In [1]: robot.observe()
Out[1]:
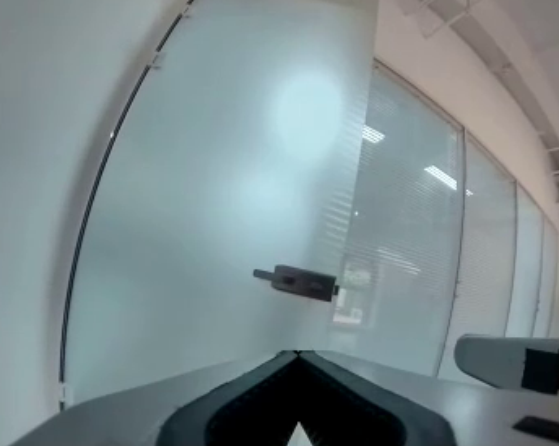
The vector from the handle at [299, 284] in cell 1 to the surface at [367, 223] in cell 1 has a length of 647 mm.
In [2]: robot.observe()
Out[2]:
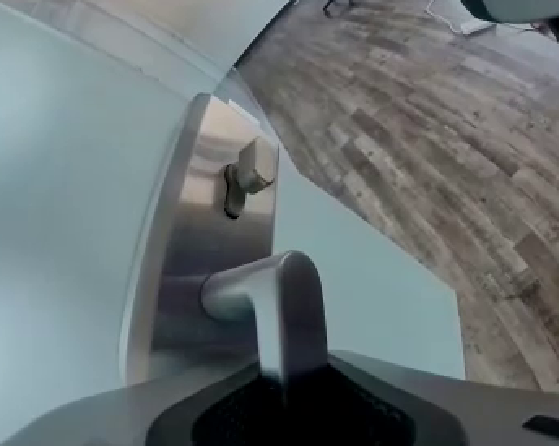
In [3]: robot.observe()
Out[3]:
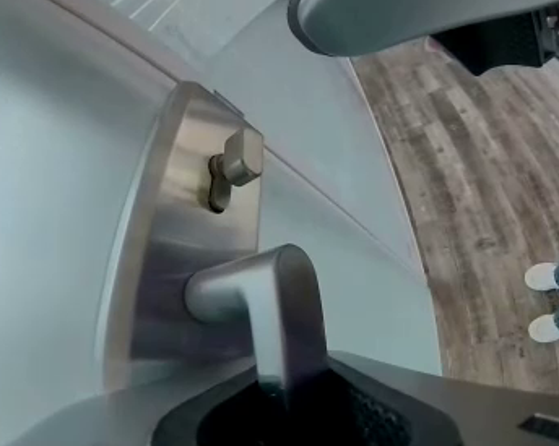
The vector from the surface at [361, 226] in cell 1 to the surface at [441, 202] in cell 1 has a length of 682 mm.
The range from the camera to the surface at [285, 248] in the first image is 691 mm.
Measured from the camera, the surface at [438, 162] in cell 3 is 984 mm away.
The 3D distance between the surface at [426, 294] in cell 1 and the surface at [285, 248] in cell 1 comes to 1082 mm.
